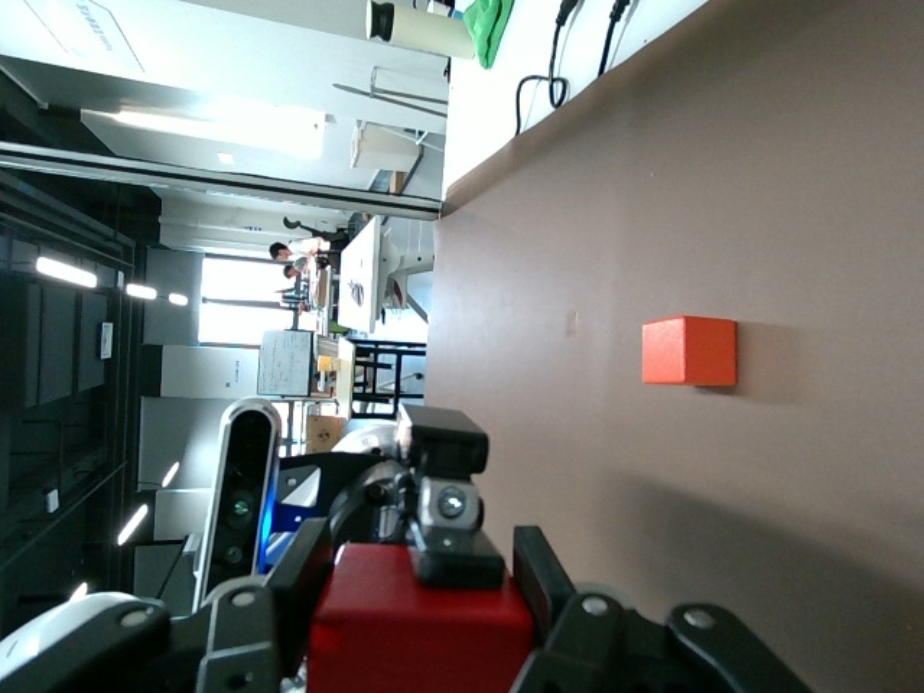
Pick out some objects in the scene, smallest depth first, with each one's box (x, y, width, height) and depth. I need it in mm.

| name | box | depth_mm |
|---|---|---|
| orange-red cube | [642, 316, 96, 69] | 395 |
| white table | [443, 0, 264, 192] | 1010 |

